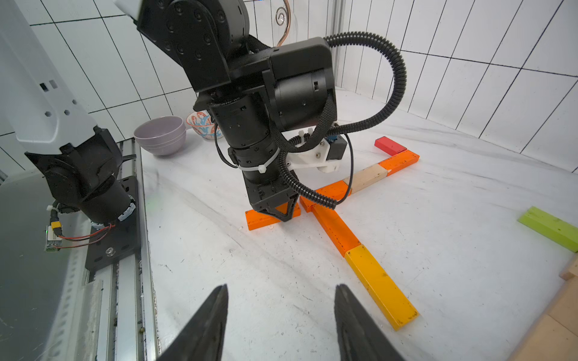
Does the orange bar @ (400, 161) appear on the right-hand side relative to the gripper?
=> yes
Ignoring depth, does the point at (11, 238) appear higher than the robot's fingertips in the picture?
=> yes
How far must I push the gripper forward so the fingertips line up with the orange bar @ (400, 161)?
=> 0.321m
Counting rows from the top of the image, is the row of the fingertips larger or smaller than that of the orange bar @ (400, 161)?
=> larger
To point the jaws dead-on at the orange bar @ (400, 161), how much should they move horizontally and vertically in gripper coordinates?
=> 0.239m right / 0.062m down
